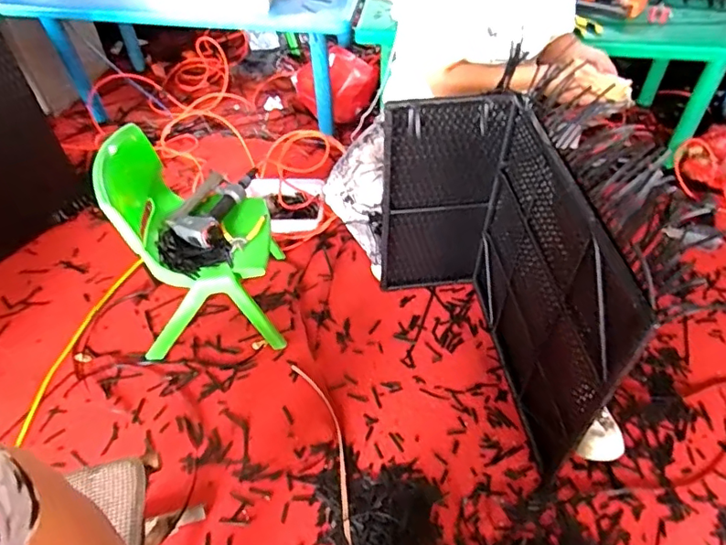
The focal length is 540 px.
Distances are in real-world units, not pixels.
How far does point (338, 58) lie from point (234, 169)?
591mm

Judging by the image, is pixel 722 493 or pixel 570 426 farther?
pixel 722 493

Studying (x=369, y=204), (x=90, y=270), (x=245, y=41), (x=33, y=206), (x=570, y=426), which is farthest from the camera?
(x=245, y=41)

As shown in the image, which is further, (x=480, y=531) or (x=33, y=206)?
(x=33, y=206)

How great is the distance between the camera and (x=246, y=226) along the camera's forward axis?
4.559ft

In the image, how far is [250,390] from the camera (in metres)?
1.36

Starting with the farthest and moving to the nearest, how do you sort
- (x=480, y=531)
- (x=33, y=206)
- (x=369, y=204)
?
1. (x=33, y=206)
2. (x=369, y=204)
3. (x=480, y=531)

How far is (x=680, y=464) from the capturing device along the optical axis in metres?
1.22

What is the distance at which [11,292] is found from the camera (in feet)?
5.22

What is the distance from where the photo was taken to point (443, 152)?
124.5 centimetres

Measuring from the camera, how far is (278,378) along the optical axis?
4.545 ft

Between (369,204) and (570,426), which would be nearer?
(570,426)

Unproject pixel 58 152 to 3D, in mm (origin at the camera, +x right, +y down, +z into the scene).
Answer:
(-1122, -444, 1975)

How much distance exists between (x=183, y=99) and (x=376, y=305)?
4.739 feet

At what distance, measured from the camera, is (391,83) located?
1662 mm

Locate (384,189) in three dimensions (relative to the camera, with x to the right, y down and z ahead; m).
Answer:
(0.052, -0.201, 1.302)

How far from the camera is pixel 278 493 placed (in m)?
1.18

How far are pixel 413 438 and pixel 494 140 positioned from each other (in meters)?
0.72

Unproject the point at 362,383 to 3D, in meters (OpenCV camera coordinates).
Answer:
(-0.001, 0.287, 1.383)

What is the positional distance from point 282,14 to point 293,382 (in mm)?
1202

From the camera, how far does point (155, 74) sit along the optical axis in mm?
2503

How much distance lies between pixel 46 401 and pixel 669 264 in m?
1.80

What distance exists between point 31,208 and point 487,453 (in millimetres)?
1971
